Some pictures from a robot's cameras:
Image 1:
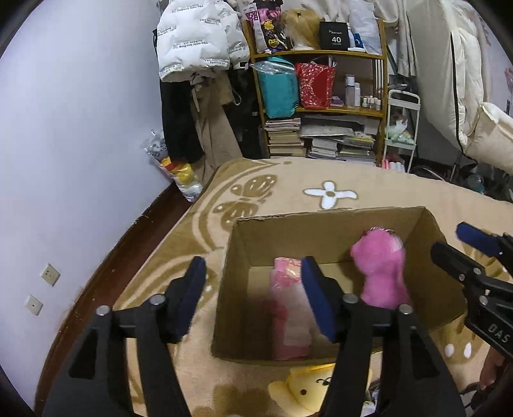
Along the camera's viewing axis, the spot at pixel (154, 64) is 84 cm out.
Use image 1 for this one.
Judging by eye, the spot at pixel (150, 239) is 107 cm from the camera.
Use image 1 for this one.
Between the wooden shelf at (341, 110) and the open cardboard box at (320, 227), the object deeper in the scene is the wooden shelf.
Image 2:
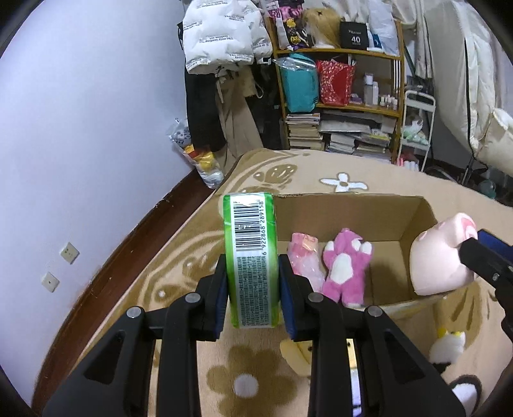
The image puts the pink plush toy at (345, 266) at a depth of 24 cm.
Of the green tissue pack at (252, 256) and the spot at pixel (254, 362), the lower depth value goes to the green tissue pack at (252, 256).
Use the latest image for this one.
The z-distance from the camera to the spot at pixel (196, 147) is 105 cm.
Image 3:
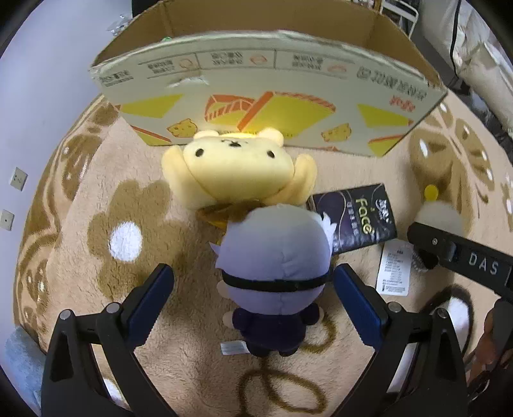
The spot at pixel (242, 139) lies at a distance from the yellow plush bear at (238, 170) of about 3 cm.
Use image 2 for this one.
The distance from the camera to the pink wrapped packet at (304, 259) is 26 cm.
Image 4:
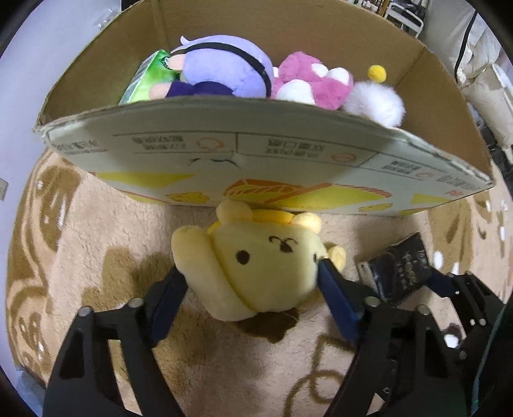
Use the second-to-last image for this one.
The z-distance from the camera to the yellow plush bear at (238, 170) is 12 cm.
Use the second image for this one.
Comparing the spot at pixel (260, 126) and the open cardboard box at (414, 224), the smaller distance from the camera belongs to the open cardboard box at (414, 224).
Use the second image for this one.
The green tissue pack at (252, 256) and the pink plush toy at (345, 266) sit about 20 cm from each other.
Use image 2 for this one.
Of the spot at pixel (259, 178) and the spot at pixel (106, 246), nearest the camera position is the spot at pixel (259, 178).
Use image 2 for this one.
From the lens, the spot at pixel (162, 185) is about 113 cm away.
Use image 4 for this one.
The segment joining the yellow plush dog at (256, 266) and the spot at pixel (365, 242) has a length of 10 cm.
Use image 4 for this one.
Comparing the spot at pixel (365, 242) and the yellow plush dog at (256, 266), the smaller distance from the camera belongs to the yellow plush dog at (256, 266).
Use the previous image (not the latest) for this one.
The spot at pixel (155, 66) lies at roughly 8 cm from the camera.
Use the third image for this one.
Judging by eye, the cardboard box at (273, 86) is 10 cm from the camera.
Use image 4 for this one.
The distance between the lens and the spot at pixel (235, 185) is 8 cm.
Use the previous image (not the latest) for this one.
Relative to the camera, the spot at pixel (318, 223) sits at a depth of 12 cm.
